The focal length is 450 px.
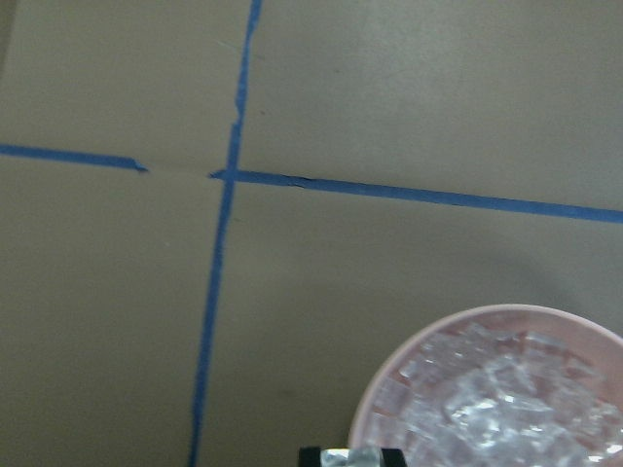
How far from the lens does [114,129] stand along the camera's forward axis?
0.400m

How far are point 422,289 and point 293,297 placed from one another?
0.105 metres

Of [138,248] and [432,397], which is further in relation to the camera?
[138,248]

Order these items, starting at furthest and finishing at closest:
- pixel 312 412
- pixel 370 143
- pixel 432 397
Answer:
1. pixel 370 143
2. pixel 312 412
3. pixel 432 397

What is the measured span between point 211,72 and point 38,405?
319 millimetres

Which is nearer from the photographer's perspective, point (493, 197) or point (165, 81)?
point (493, 197)

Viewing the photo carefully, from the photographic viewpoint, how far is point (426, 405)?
0.303m

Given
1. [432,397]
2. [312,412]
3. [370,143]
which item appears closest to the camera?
[432,397]

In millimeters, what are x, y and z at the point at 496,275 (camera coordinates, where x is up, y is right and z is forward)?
(-35, 148, 361)

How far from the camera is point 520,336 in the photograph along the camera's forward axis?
0.309 m

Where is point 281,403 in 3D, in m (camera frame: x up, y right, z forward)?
(-0.137, -0.025, 0.359)

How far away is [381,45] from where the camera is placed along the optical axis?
39.5 cm

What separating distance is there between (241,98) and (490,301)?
0.269m

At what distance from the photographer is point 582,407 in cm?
29.7

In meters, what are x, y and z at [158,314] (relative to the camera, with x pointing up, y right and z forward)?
(-0.069, -0.129, 0.376)

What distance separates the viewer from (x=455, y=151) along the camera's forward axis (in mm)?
377

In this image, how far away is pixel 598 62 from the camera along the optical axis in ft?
1.247

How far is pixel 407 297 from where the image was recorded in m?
0.364

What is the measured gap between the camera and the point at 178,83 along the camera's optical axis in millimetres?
402

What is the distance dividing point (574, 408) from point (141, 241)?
1.144 feet

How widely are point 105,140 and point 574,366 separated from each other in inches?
16.11

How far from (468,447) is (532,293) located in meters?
0.136
